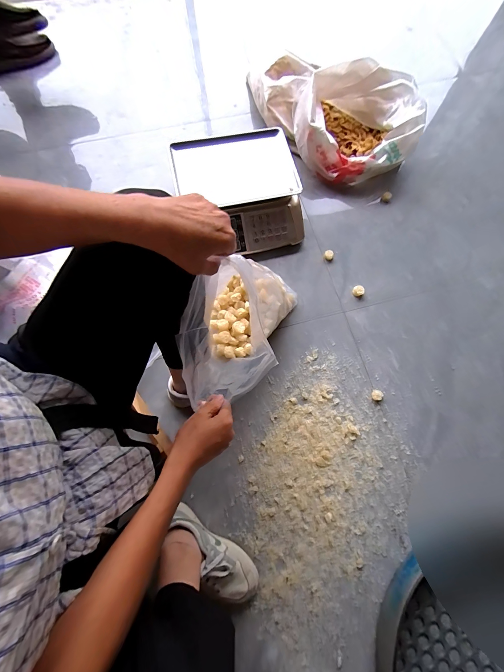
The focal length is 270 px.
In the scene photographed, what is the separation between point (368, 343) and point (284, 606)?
61.9 cm

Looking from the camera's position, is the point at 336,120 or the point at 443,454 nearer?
the point at 443,454

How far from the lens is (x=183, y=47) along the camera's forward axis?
1.017 metres

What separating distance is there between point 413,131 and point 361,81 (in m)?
0.218

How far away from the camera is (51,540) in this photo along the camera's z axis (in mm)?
201

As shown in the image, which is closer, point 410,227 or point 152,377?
point 152,377

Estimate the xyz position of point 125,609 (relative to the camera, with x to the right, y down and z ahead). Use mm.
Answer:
(-123, 265, 264)

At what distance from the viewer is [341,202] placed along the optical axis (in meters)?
0.837

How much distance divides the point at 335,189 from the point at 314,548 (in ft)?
3.146

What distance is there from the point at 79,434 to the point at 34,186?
25.9 centimetres

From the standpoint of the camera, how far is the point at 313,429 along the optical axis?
66.4 cm

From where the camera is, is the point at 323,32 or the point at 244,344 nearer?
the point at 244,344

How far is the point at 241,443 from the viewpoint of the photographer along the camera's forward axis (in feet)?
2.169

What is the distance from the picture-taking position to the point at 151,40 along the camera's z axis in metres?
1.001

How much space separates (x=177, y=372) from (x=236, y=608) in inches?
19.70

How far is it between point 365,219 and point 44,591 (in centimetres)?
95.0

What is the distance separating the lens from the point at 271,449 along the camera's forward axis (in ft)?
2.139

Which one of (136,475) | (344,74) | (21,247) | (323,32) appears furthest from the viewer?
(323,32)

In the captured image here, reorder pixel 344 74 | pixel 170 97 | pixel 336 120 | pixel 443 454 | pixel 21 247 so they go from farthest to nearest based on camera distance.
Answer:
pixel 170 97, pixel 336 120, pixel 344 74, pixel 443 454, pixel 21 247

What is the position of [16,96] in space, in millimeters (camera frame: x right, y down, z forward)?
(-847, -863, 982)

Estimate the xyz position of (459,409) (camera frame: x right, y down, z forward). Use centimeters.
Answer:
(51.3, 18.2, 67.4)

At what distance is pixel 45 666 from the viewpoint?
228 millimetres

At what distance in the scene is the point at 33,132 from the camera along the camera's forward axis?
2.981ft
